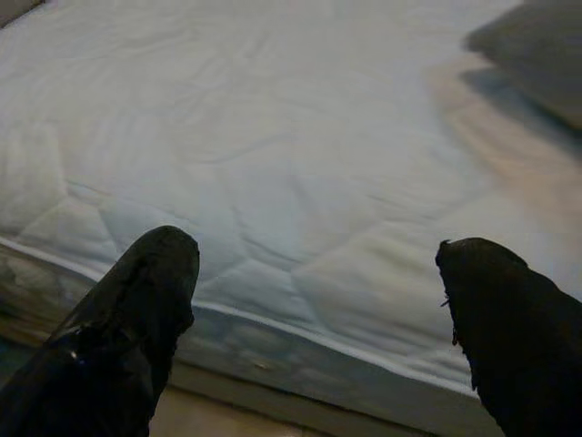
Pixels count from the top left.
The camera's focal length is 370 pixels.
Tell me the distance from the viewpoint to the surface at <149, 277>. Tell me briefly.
The surface at <149, 277> lies at roughly 0.074 metres from the camera.
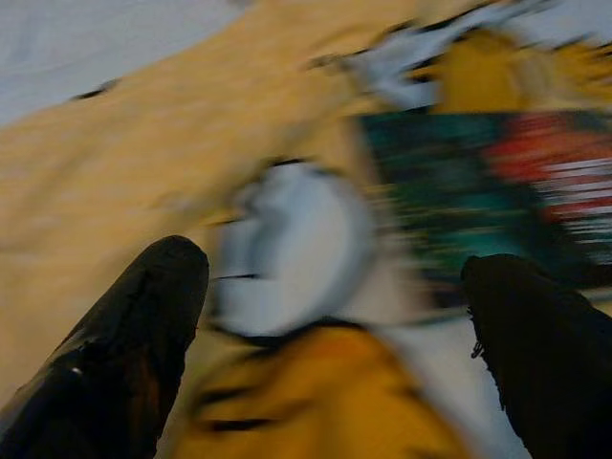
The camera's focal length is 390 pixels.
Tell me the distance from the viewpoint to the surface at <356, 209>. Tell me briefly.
The surface at <356, 209> lies at roughly 0.208 metres from the camera.
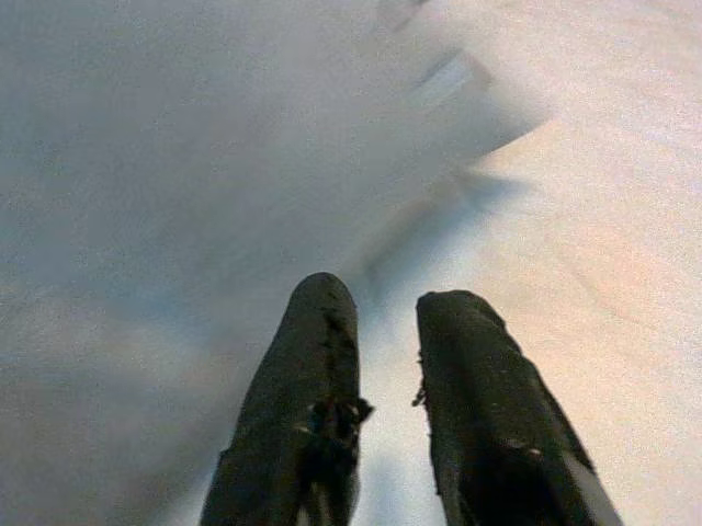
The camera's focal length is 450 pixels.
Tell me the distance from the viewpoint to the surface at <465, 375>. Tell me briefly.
The surface at <465, 375> lies at roughly 0.066 metres from the camera.
